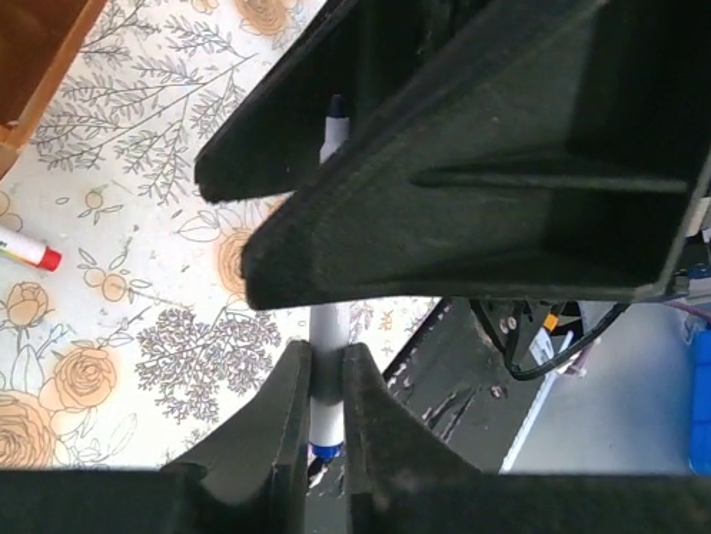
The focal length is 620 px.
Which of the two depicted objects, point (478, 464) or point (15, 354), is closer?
point (15, 354)

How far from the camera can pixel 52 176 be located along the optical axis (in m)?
0.27

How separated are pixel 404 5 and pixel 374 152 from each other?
0.06 meters

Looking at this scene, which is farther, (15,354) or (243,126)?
(15,354)

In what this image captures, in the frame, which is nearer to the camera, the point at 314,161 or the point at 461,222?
the point at 461,222

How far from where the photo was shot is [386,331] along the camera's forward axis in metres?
0.40

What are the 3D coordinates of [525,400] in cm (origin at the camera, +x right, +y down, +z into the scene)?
(13.5, 10.6, 49.2)

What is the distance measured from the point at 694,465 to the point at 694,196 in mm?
710

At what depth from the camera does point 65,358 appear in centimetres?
26.0

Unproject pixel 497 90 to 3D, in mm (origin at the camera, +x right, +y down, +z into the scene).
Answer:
(23, -28, 99)

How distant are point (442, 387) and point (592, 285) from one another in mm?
316

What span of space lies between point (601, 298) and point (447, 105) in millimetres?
52

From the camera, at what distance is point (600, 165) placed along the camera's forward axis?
11.6cm

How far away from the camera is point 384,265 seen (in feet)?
0.37

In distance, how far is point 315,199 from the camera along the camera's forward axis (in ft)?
0.33

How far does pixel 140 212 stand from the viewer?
11.78 inches

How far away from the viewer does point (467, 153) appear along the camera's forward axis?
4.13 inches
